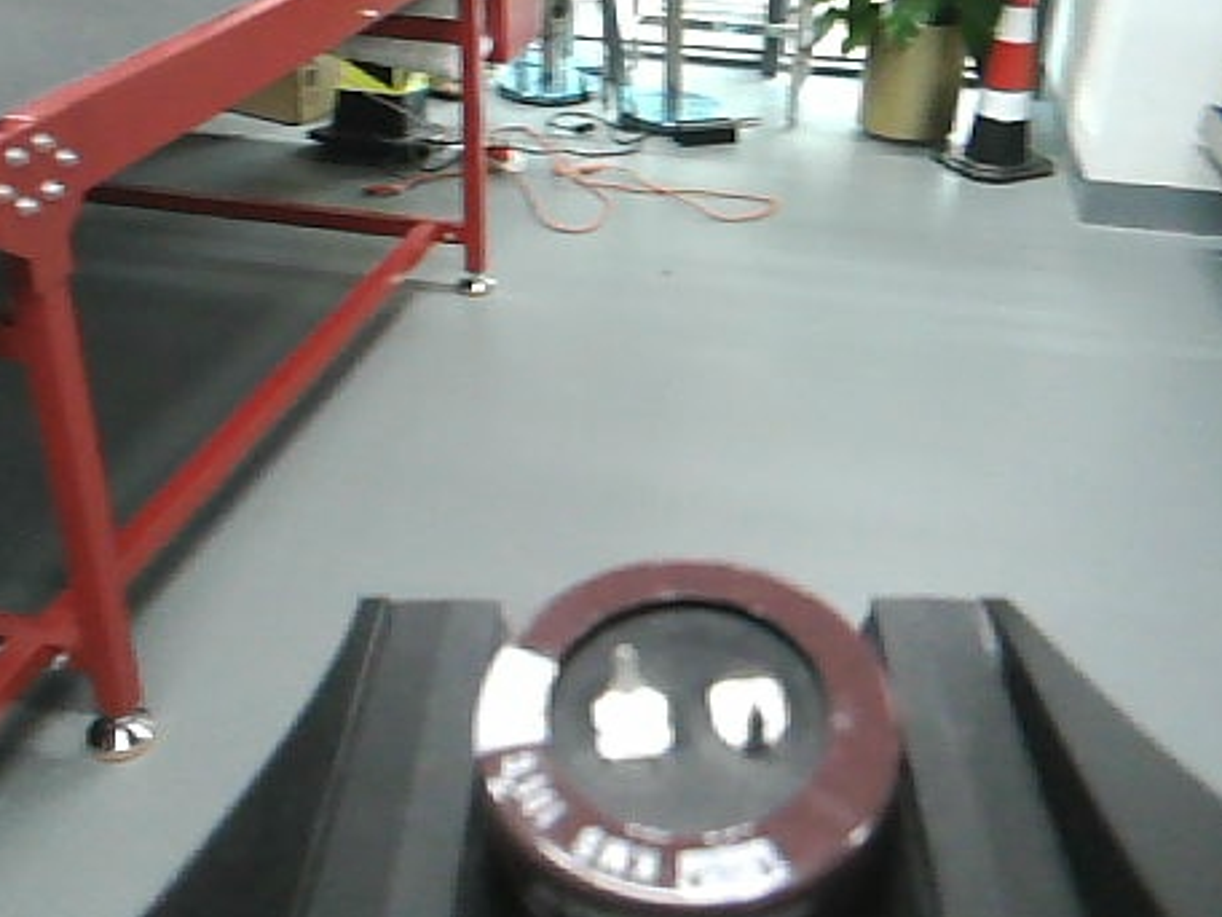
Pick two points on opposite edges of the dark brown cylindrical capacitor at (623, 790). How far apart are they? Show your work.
Actual size: about 2.8 cm
Edge pixels: (475, 790), (899, 790)
Size in pixels = 899 - 475 = 424 px
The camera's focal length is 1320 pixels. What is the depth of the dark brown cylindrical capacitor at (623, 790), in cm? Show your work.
Distance = focal length * actual size / size in pixels = 1320 * 2.8 / 424 = 8.7 cm
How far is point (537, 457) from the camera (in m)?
2.132
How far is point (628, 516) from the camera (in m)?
1.994
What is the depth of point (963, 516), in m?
2.027
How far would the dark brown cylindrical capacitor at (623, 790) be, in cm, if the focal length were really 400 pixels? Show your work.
Distance = focal length * actual size / size in pixels = 400 * 2.8 / 424 = 2.6 cm
